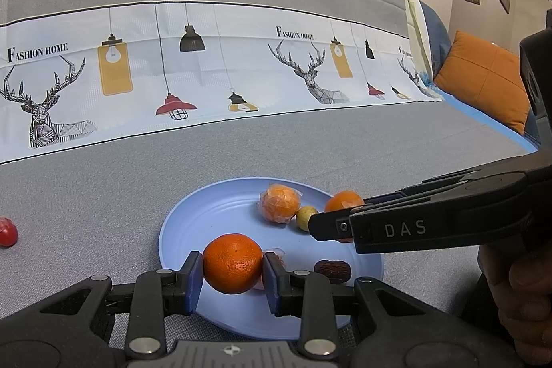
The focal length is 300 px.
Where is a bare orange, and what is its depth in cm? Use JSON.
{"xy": [233, 258], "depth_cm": 15.1}
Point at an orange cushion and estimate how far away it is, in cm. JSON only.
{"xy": [466, 80], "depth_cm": 102.7}
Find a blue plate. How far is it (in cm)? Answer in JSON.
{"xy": [224, 207], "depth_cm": 31.9}
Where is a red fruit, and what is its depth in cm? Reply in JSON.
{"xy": [3, 232], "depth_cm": 23.1}
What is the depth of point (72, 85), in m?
0.48
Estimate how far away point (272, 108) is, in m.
0.61
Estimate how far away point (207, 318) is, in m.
0.19
